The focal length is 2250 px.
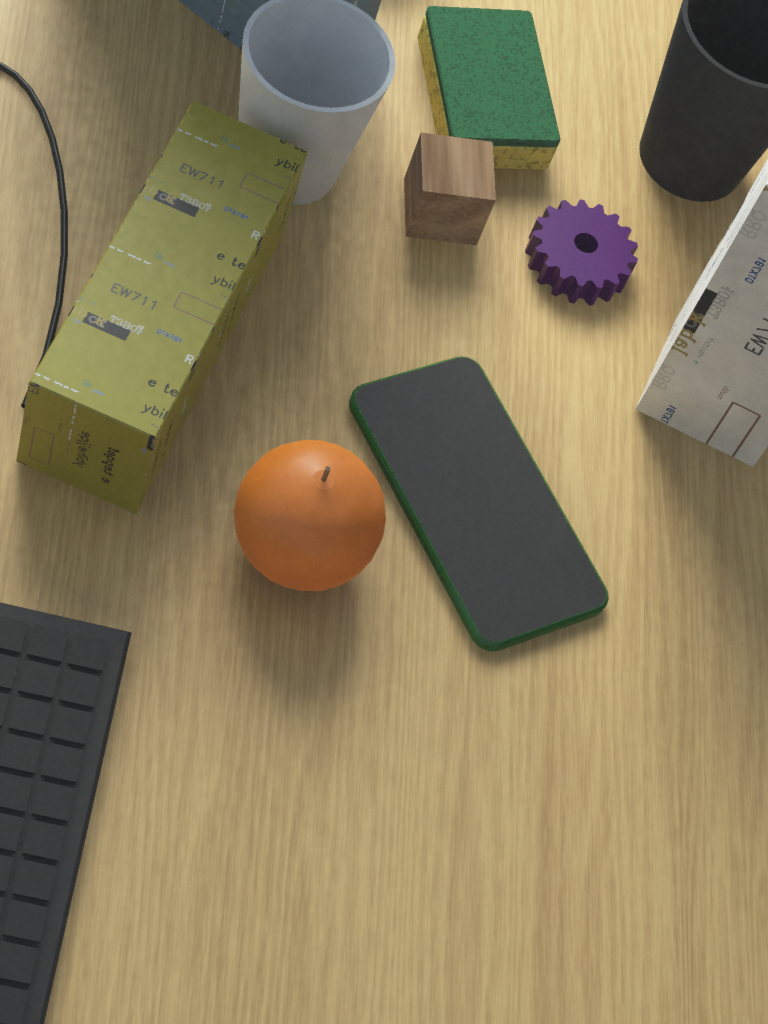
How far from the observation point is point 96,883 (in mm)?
999

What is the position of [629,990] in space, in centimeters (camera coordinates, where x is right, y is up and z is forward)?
(11.2, -21.9, 103.0)

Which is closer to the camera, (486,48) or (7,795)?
(7,795)

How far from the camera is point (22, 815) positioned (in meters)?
0.993

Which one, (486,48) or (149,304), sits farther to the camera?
(486,48)

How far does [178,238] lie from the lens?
1100 millimetres

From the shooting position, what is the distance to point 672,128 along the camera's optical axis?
1.243 meters

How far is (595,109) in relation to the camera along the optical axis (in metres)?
1.303

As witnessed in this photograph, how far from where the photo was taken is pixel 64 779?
1002 mm

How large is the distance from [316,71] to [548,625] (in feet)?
1.088

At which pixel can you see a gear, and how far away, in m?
[581, 252], 1.224 m

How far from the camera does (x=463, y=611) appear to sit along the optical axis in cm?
110.4

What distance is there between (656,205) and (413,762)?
387mm

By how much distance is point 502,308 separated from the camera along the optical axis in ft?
3.983

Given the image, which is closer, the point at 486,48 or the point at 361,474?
the point at 361,474

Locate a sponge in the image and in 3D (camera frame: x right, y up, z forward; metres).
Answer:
(489, 82), at (0.059, 0.240, 1.259)

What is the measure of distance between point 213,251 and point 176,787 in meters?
0.263

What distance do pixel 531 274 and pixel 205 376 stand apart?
206mm

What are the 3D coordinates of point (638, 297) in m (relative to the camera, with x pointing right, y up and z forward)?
(0.140, 0.118, 1.239)
